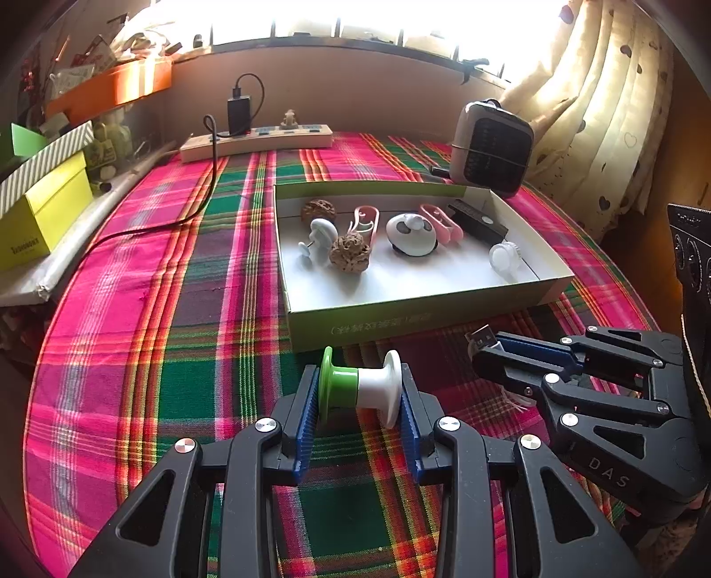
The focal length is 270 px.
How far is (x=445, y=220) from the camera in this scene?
0.794ft

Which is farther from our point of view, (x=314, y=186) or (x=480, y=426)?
(x=314, y=186)

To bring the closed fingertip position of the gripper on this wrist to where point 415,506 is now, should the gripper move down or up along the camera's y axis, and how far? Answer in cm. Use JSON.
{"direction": "down", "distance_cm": 6.4}

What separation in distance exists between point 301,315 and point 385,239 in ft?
0.431

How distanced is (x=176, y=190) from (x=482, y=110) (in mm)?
402

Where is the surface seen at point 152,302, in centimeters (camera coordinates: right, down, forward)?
(-14.8, 0.0, 16.0)

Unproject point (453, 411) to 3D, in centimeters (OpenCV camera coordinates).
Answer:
(5.5, 6.2, 13.9)

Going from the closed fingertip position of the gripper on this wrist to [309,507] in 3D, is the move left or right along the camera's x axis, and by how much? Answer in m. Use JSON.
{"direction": "left", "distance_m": 0.021}

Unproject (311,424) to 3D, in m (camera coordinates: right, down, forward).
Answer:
(-0.016, 0.044, 0.091)

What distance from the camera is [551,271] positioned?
0.695ft

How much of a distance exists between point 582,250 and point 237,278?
459mm

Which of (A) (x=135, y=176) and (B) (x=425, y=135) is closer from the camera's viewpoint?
(A) (x=135, y=176)

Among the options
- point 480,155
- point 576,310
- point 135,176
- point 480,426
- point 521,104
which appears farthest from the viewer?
point 521,104

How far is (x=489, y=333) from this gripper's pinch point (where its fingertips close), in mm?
80

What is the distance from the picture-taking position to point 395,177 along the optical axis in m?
0.336

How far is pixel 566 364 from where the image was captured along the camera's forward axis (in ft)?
0.362

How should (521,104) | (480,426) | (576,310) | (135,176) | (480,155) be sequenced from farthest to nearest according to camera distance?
(521,104) > (135,176) > (480,155) > (576,310) > (480,426)

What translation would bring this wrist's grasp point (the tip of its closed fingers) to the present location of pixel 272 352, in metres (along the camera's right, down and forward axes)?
(-0.047, -0.006, 0.021)

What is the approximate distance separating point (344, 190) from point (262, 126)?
427 mm

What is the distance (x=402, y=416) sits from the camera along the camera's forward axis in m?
0.093

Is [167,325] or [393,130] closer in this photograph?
[167,325]

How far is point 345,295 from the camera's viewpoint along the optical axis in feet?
0.601

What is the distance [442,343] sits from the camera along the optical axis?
0.169 m

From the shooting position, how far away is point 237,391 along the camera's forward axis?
13.3 centimetres

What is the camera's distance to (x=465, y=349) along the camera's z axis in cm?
16.8

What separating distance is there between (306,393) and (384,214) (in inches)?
8.17

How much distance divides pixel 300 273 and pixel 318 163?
8.82 inches
